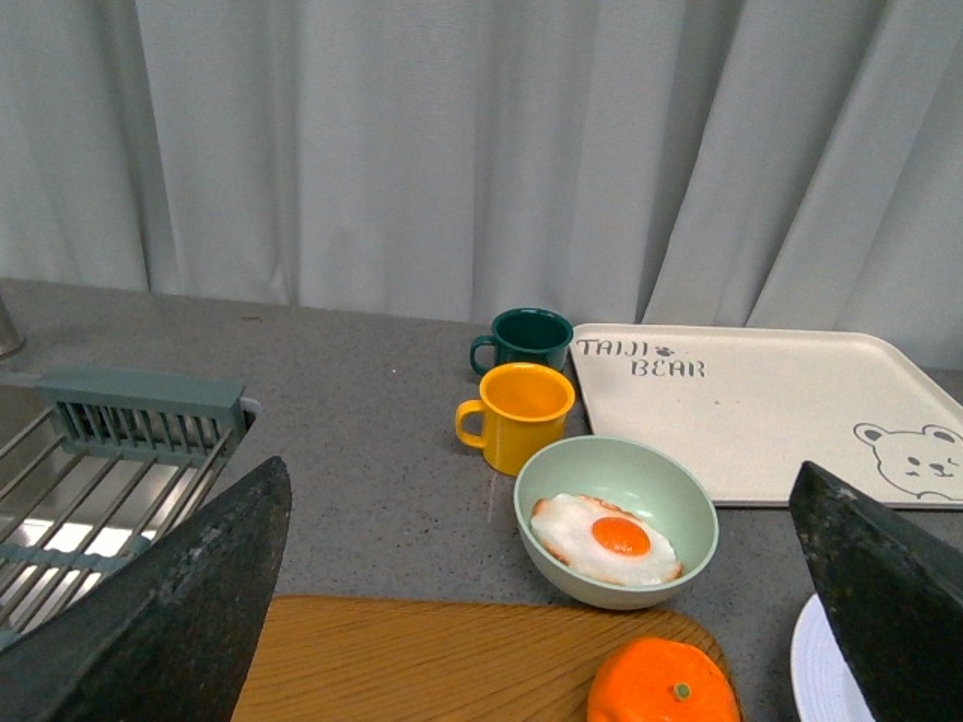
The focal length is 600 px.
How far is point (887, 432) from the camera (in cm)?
56.7
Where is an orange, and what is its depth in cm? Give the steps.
Location: (656, 677)
Endpoints: (595, 679), (726, 679)
Apparent span = 726 − 595 = 131 px
True span ≈ 6.3 cm
Distance = focal length × true span / apparent span = 600 × 6.3 / 131 = 28.9 cm
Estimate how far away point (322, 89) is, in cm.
57.0
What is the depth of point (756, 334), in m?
0.680
